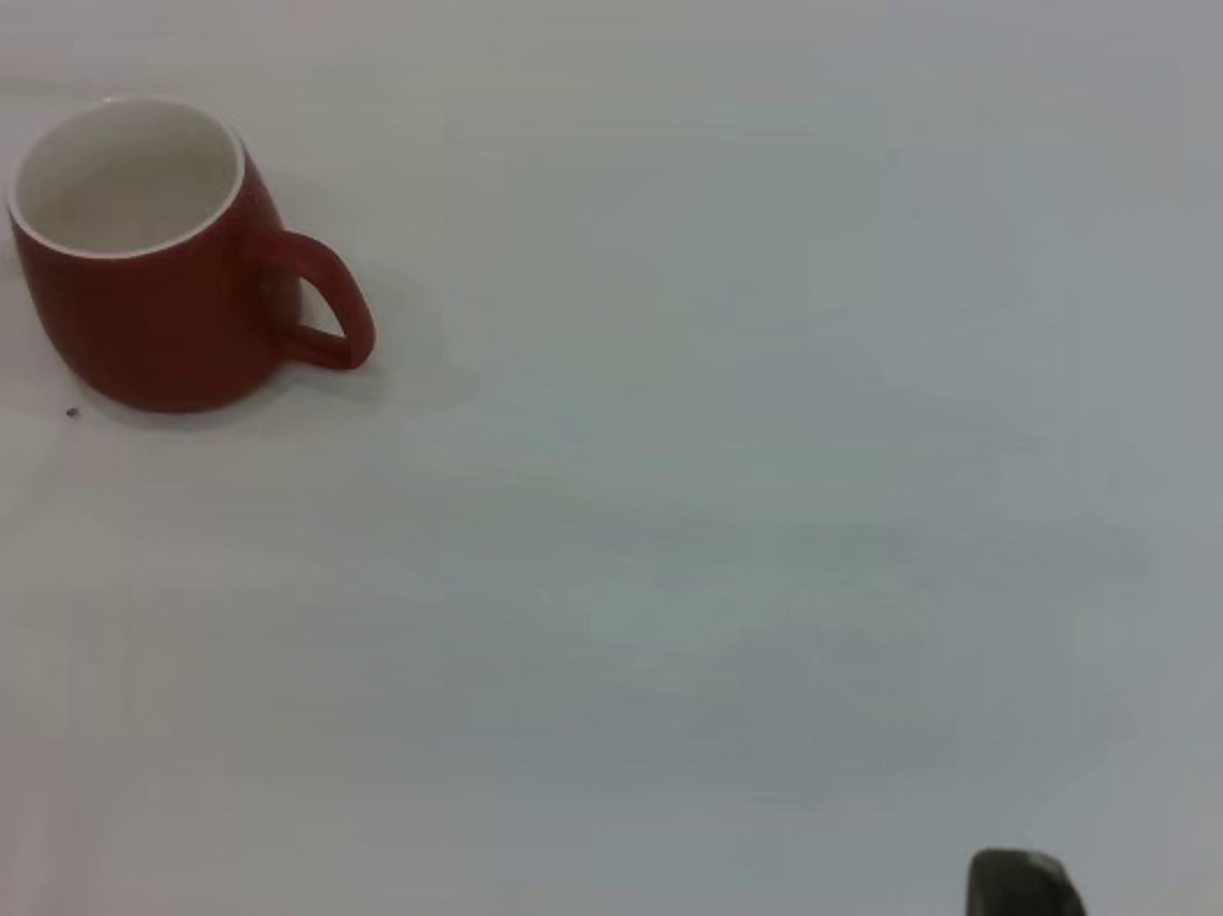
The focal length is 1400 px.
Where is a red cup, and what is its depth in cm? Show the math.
Position in the image: (160, 252)
Edges: (140, 100), (228, 401)
Apparent span = √((228 − 140)² + (401 − 100)²) = 314 px
Real span ≈ 11.0 cm
Depth = focal length × real span / apparent span = 1400 × 11.0 / 314 = 49.0 cm
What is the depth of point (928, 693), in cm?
51.0
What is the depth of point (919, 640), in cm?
52.0
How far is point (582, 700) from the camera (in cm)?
49.9
